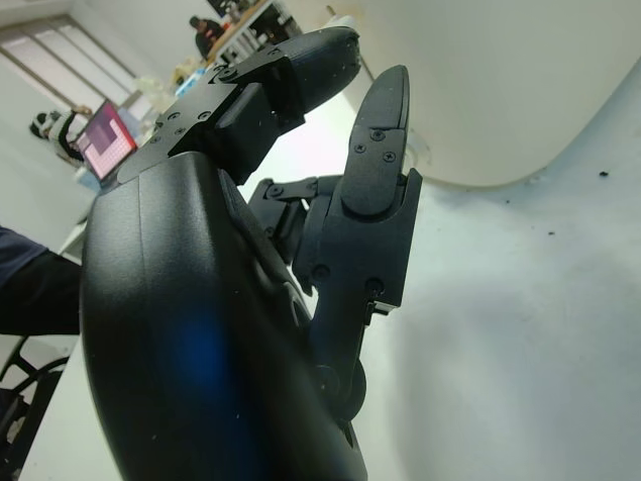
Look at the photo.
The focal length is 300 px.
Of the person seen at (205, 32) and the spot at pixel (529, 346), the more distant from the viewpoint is the person seen at (205, 32).
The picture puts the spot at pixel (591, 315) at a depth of 0.070 meters.
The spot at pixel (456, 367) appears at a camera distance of 0.080 meters.
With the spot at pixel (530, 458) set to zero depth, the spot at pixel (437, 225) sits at 0.045 meters.
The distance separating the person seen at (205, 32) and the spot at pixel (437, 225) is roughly 1.892 meters.
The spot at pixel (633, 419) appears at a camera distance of 0.057 meters.
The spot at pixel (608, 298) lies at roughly 0.070 meters from the camera.
